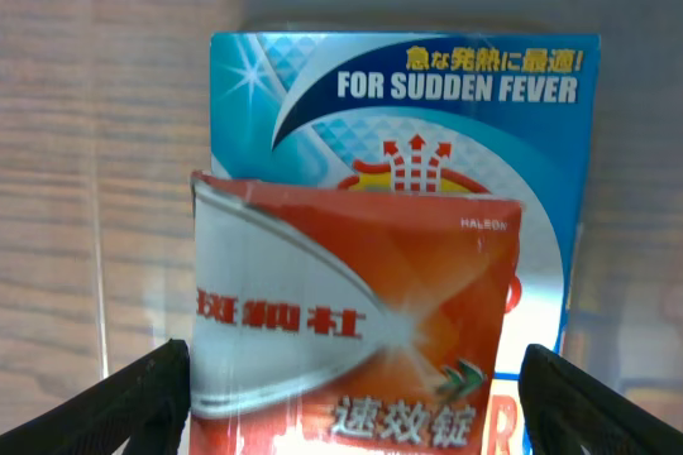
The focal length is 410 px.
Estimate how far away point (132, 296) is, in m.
0.158
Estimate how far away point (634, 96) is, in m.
0.138
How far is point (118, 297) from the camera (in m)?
0.159
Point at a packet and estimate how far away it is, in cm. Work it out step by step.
Location: (353, 279)
Edges: (197, 314), (502, 316)
Size in the image = sqrt((502 - 197)**2 + (316 - 314)**2) = 305 px
Physical size ~ 6.5 cm
Distance = focal length * physical size / size in the image = 410 * 6.5 / 305 = 8.7 cm
